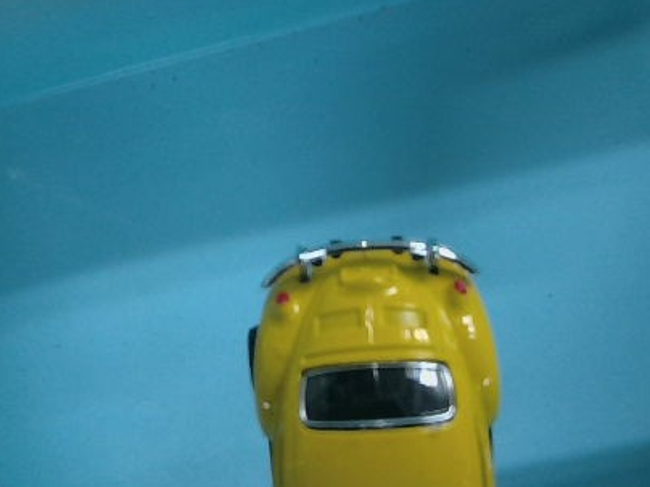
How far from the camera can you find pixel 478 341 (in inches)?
5.37

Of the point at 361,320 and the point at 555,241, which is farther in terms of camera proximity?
the point at 555,241

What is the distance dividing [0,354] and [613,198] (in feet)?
0.70

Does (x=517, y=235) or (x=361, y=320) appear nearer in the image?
(x=361, y=320)

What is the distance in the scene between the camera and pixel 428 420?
0.12 meters

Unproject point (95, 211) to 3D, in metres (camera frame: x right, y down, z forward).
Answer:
(-0.076, -0.011, 0.250)

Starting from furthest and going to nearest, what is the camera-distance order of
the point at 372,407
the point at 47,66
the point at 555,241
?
the point at 555,241 → the point at 47,66 → the point at 372,407

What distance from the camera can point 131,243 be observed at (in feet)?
0.82

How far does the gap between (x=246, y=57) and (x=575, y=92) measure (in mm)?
102

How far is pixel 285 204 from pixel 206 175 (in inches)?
1.07

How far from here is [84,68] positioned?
0.744 ft

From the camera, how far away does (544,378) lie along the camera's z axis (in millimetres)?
247

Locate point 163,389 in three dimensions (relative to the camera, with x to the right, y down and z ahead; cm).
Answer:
(-5.6, 5.1, 25.8)

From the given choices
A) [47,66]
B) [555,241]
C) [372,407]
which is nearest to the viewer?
[372,407]

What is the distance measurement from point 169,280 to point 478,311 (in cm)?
13.8

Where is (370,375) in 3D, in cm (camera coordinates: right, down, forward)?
(0.8, 2.3, 12.7)

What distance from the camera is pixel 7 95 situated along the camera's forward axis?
0.24 meters

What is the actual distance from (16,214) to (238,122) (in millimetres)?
82

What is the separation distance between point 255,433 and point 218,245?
2.65 inches

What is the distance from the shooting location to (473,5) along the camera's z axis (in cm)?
23.0

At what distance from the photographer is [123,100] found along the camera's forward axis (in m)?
0.24

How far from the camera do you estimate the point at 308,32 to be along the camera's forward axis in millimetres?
236

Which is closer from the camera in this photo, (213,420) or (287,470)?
(287,470)
